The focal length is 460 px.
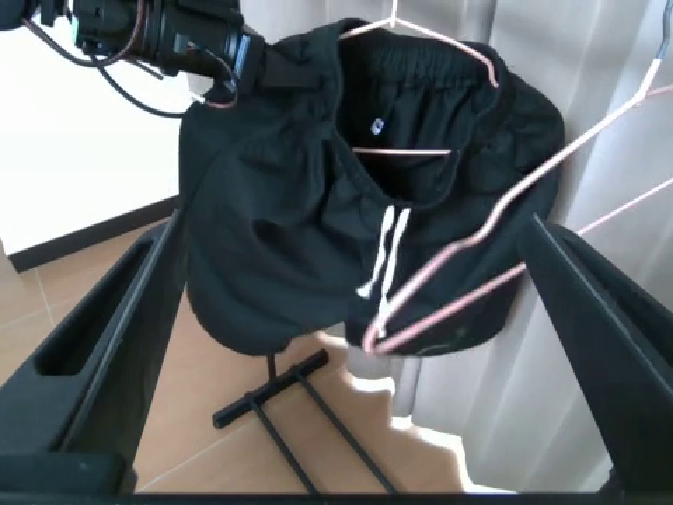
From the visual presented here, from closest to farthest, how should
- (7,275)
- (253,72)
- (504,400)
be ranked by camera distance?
1. (253,72)
2. (504,400)
3. (7,275)

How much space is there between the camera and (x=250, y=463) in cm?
122.0

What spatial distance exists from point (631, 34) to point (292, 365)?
48.46 inches

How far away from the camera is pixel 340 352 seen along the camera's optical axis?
1525mm

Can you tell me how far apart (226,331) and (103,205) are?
1.42m

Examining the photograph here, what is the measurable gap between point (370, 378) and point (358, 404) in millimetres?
97

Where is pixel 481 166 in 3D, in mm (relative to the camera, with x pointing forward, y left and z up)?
(537, -173, 103)

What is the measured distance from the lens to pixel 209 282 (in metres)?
0.57

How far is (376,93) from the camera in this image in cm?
52.3

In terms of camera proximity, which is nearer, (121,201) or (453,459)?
(453,459)

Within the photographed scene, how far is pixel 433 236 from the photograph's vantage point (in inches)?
22.20

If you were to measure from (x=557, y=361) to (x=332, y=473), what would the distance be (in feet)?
2.23

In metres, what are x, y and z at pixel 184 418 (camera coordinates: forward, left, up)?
(1.314, 0.451, -0.494)

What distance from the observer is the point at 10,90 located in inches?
55.51

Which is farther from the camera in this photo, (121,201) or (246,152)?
(121,201)

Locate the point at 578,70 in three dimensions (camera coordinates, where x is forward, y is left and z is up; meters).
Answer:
(0.595, -0.320, 0.240)

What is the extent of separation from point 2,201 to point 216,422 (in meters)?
1.12

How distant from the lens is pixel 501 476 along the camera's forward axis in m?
1.14

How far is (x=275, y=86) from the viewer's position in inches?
17.40

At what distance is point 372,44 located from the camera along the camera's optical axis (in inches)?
19.48

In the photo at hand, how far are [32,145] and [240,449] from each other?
1254 mm

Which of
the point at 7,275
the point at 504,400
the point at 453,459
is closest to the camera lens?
the point at 504,400

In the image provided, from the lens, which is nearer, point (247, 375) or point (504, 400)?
point (504, 400)
